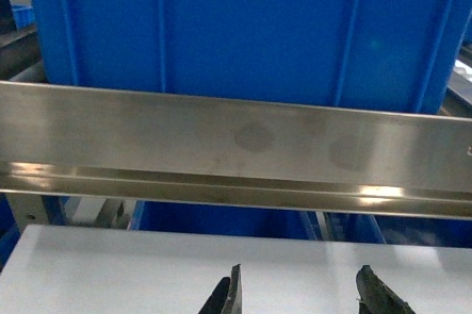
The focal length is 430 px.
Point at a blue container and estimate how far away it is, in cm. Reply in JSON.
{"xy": [348, 19], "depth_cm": 31.0}
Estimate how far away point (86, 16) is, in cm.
30.5
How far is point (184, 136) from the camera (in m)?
0.339
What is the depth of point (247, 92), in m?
0.339
